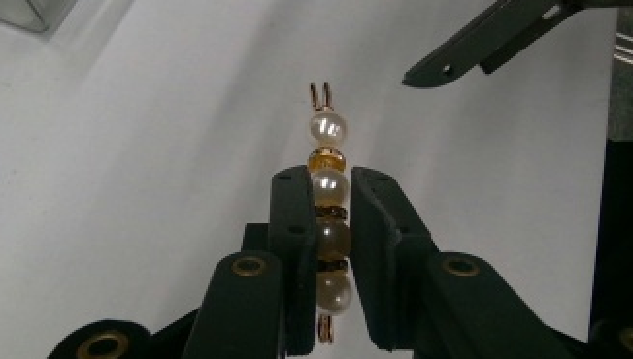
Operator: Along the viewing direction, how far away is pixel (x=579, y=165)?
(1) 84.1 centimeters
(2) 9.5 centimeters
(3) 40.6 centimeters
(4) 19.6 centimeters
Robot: (4) 19.6 centimeters
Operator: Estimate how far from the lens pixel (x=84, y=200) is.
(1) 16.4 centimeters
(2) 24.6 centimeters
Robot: (1) 16.4 centimeters
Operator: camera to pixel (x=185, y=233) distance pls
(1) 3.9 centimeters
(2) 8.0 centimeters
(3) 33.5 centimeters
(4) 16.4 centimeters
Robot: (4) 16.4 centimeters
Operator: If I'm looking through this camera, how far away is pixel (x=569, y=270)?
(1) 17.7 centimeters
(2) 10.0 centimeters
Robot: (1) 17.7 centimeters
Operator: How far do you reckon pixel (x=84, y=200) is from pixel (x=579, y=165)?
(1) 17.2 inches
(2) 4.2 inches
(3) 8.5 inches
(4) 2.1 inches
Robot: (3) 8.5 inches
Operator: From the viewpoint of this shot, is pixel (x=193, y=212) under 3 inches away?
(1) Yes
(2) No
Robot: (2) No
